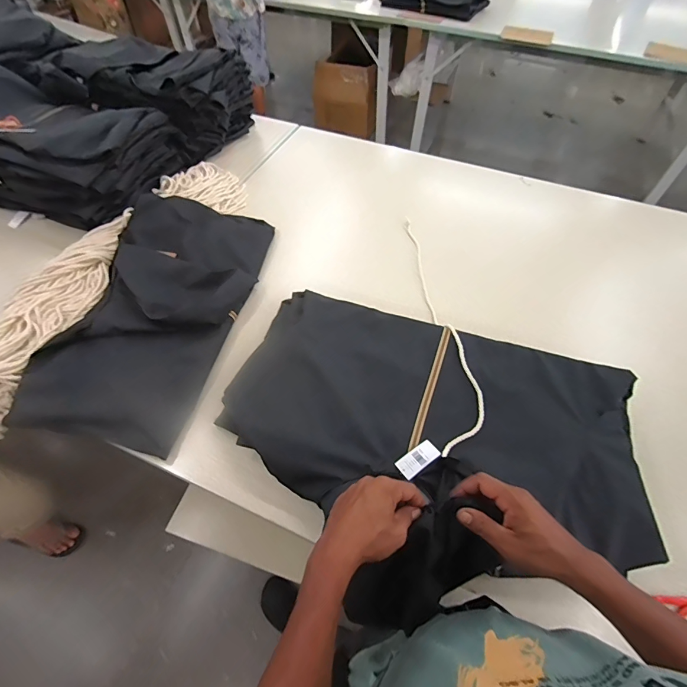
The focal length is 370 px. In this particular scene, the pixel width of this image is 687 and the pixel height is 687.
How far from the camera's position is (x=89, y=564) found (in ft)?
3.928

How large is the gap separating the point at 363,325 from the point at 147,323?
0.446 metres

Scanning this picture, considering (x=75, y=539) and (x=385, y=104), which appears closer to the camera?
(x=75, y=539)

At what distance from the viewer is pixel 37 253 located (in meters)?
0.976

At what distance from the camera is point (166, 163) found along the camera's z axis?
1051mm

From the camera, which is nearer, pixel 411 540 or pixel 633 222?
pixel 411 540

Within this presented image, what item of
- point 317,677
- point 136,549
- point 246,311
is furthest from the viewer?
point 136,549

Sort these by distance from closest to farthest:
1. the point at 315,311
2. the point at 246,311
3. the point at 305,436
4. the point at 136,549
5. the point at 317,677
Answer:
the point at 317,677 < the point at 305,436 < the point at 315,311 < the point at 246,311 < the point at 136,549

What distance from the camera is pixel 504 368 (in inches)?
27.29

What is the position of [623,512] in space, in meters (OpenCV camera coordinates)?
(0.419, 0.253, 0.560)

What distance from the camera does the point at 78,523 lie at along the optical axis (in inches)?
48.36

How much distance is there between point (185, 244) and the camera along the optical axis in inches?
35.44

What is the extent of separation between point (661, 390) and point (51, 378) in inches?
47.40

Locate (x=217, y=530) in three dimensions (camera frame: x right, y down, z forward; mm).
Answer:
(-300, 445, 887)

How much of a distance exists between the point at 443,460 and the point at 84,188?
0.977 m

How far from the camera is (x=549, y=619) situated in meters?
0.547

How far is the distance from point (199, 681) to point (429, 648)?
111.7cm

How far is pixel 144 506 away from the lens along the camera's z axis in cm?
125.1

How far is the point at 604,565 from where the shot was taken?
381 millimetres

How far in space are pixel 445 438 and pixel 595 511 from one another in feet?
0.772

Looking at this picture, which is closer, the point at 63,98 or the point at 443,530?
the point at 443,530

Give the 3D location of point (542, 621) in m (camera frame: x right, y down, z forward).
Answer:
(0.292, 0.408, 0.548)

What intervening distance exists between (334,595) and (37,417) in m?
0.616
